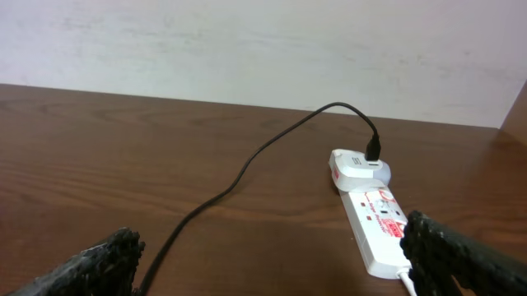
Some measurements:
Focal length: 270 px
Query: Which direction, left or right, aligns the end effector with the white adapter at <361, 176>?
Result: The side of the gripper that the white adapter at <361, 176> is on is the right.
Query: Tell me the distance from the viewpoint to the white adapter at <361, 176>. Answer in cm.
Result: In camera coordinates, the white adapter at <361, 176> has a depth of 32.7 centimetres.
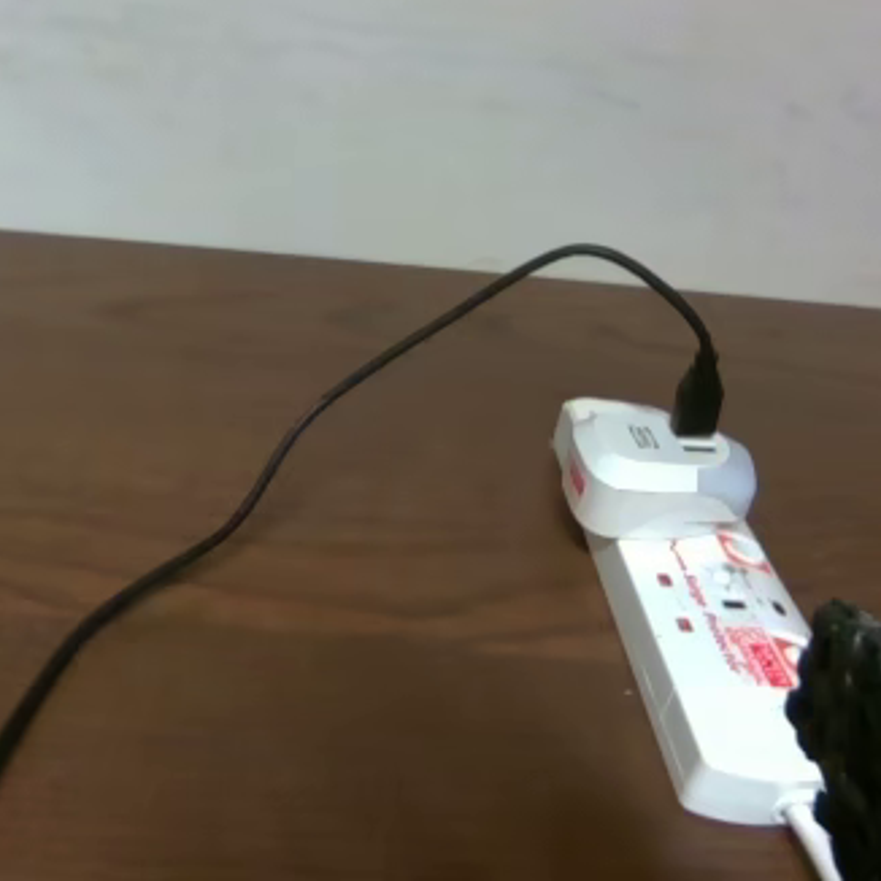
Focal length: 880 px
Query: Which direction, left or right, aligns the end effector with the white adapter at <658, 487>?
Result: The side of the gripper that the white adapter at <658, 487> is on is the right.
Query: Tell me the distance from the viewpoint to the white adapter at <658, 487>. Answer in cm.
Result: In camera coordinates, the white adapter at <658, 487> has a depth of 32.7 centimetres.
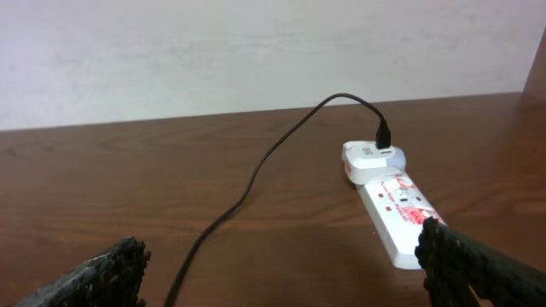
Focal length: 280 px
Query: Which direction, left or right, aligns the end effector with the white adapter?
Result: The side of the gripper that the white adapter is on is the right.
Query: Tell me the distance from the viewpoint to the white adapter. Answer in cm.
Result: In camera coordinates, the white adapter has a depth of 29.8 centimetres.
